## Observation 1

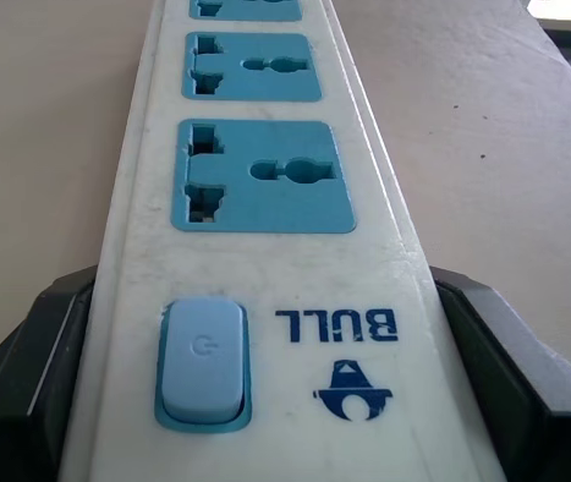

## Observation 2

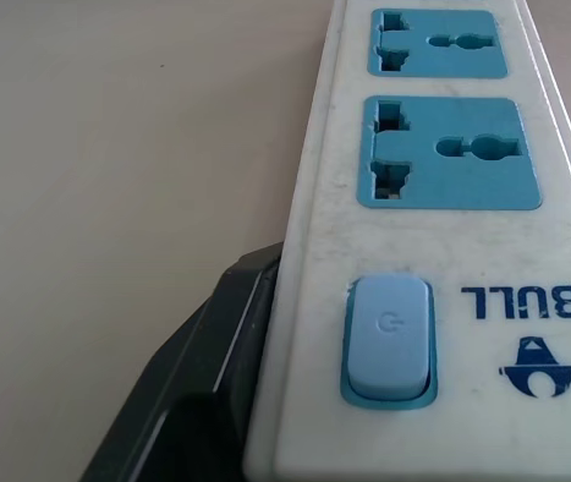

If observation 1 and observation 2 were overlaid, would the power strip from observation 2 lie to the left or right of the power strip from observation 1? right
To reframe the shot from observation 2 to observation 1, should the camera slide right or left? right
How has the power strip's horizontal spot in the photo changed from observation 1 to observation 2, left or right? right
